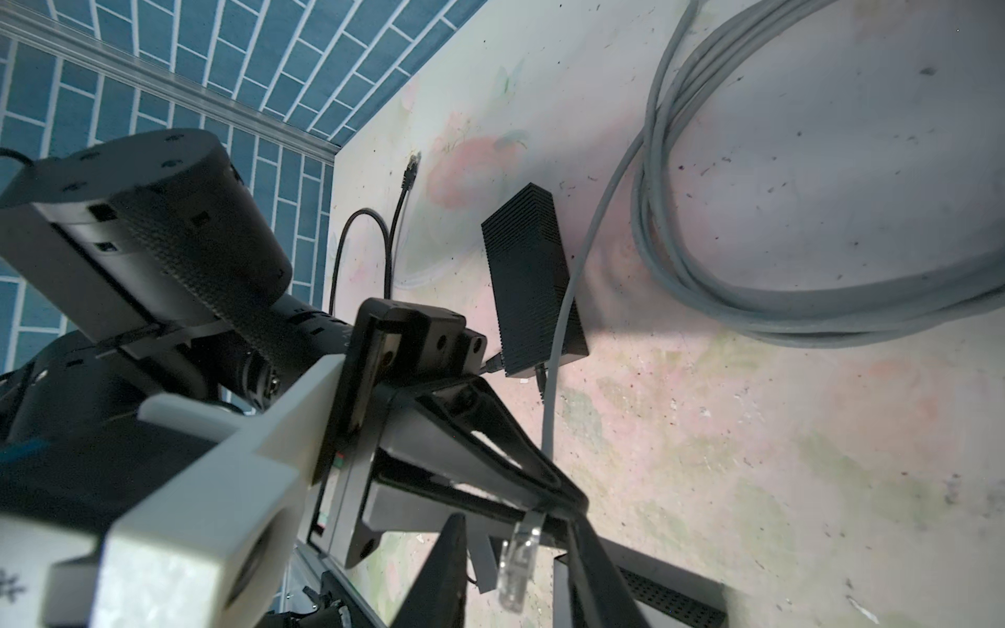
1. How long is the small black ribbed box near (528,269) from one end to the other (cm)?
13.6 centimeters
